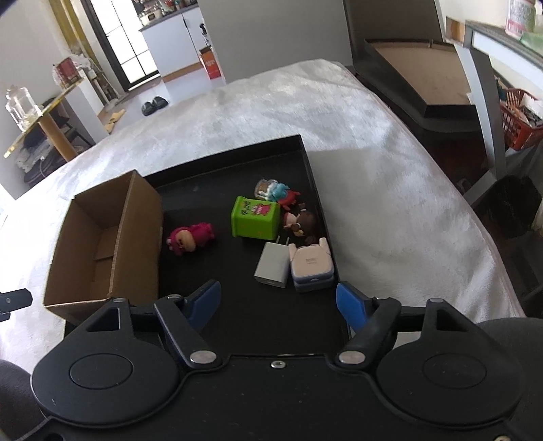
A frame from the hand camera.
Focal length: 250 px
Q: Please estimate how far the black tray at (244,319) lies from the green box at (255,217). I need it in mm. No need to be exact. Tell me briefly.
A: Straight-line distance, the black tray at (244,319) to the green box at (255,217): 118 millimeters.
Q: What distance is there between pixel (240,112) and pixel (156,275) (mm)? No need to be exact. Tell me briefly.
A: Measured point to point, pixel (240,112) and pixel (156,275) are 416 millimeters apart.
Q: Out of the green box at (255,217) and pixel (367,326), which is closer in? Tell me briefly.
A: Of the green box at (255,217) and pixel (367,326), the camera is closer to pixel (367,326).
